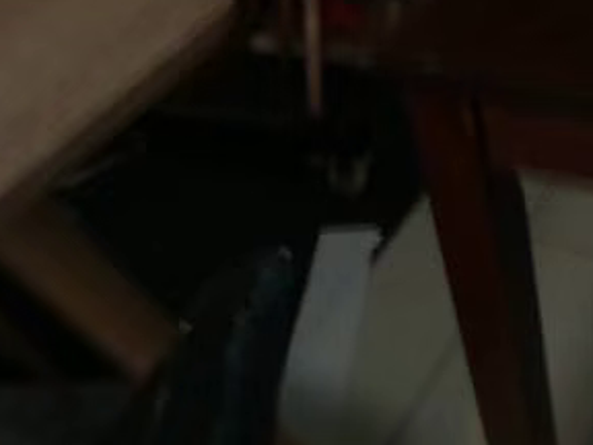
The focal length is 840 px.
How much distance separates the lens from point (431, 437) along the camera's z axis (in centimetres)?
99.9

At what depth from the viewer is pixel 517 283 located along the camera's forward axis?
0.467 m

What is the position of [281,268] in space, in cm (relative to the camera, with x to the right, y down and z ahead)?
(-0.2, 0.6, 10.4)

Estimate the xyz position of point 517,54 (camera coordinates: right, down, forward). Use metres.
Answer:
(0.094, -0.072, 0.348)

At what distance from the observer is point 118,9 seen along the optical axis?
0.460 m

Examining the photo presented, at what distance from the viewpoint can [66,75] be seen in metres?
0.421

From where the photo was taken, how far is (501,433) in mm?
576

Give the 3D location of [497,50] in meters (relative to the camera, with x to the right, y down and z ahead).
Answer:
(0.087, -0.074, 0.354)

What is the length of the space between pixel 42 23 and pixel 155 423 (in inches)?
17.10

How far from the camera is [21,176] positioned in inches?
14.48

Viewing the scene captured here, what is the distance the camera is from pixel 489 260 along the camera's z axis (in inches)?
17.08

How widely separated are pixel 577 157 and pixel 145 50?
212 mm

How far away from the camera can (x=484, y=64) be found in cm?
34.9

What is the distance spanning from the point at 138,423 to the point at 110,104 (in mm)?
330

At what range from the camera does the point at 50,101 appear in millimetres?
406
